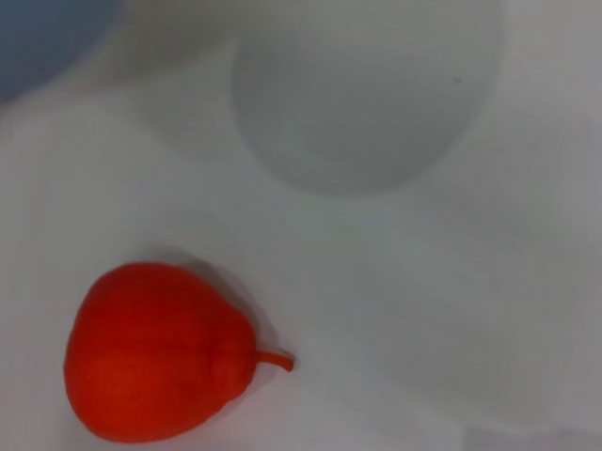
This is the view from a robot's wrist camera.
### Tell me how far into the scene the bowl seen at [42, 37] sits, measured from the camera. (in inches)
I'd say 15 inches.

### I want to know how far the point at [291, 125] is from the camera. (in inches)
Roughly 12 inches from the viewpoint.

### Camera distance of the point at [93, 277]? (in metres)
Looks like 0.31 metres.

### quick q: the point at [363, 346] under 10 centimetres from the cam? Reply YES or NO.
NO.

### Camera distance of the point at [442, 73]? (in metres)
Looks like 0.28 metres.

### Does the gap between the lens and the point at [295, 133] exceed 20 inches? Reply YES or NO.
NO.

